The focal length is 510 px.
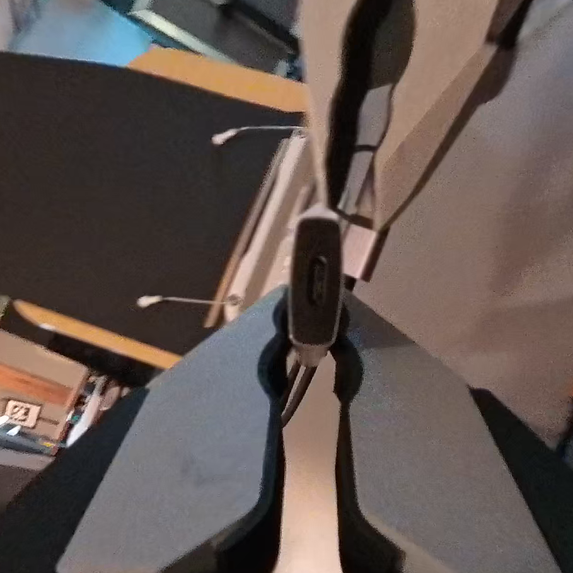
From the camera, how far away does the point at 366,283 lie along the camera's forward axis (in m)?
0.46

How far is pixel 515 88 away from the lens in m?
0.39

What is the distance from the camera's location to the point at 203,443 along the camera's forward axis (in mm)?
82

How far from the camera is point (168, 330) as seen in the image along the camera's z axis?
18.97 inches

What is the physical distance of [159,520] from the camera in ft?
0.23

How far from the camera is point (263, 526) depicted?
6.9cm

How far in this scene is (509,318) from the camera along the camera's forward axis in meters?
0.28

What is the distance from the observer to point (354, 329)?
11.1 cm
